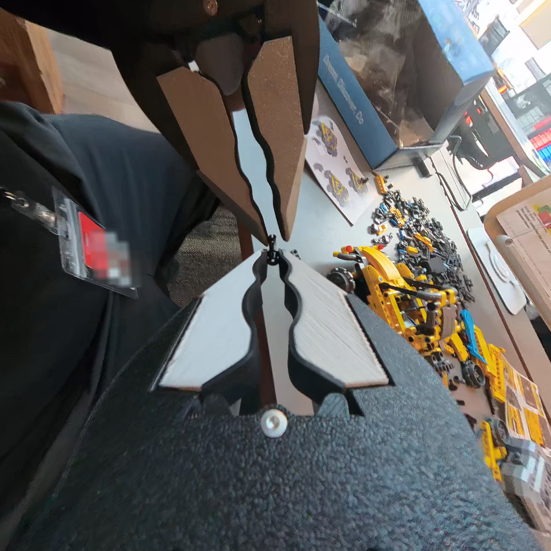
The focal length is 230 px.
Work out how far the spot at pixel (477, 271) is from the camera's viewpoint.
53.4 centimeters.
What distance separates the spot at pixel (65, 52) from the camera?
97.1 centimeters.
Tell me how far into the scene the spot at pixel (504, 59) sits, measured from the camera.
303.7 centimeters.
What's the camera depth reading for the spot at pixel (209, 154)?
12.4 centimeters.
